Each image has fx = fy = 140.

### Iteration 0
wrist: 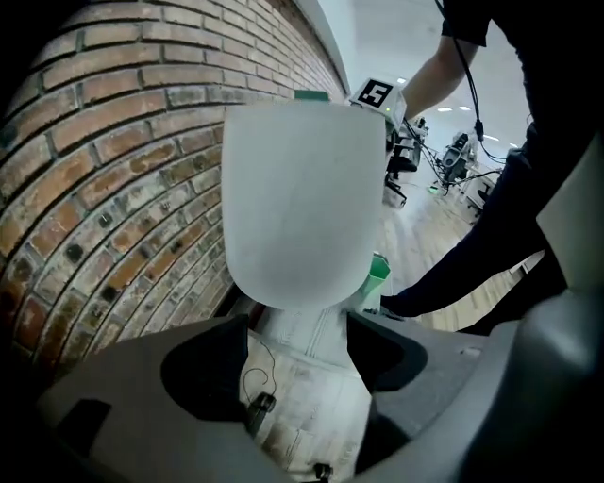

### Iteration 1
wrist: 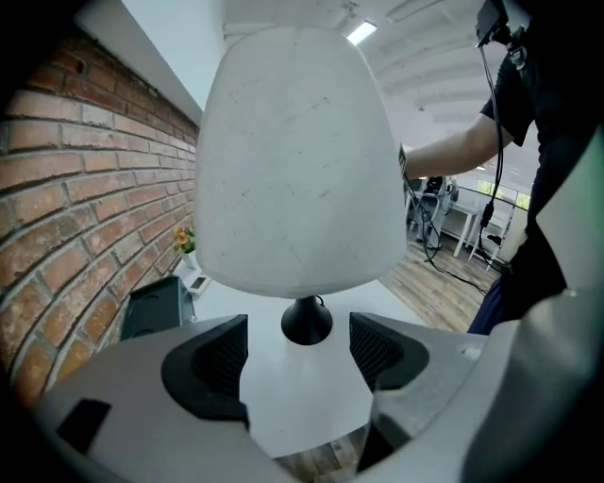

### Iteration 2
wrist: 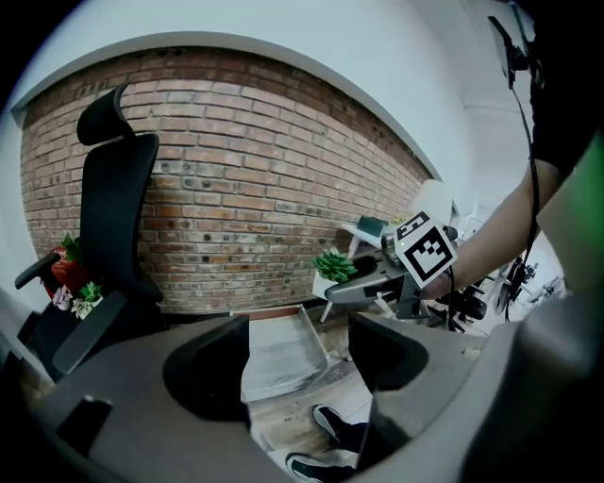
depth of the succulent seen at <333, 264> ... 222 mm
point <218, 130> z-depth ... 436 mm
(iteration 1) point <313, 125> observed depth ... 62 mm
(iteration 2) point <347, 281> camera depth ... 209 mm
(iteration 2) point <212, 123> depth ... 412 mm
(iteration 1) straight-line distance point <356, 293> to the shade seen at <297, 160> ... 330 mm
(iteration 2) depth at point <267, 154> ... 560 mm
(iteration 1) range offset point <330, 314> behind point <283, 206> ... 202 mm
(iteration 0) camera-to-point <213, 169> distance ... 368 mm
